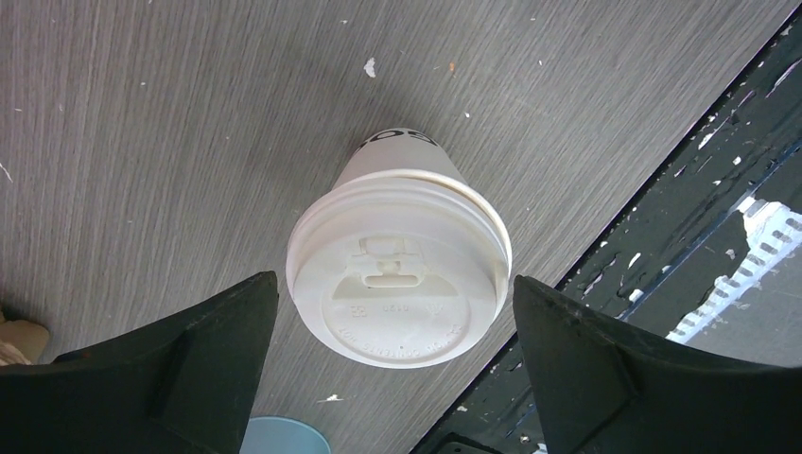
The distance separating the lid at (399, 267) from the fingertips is 0.007 meters.
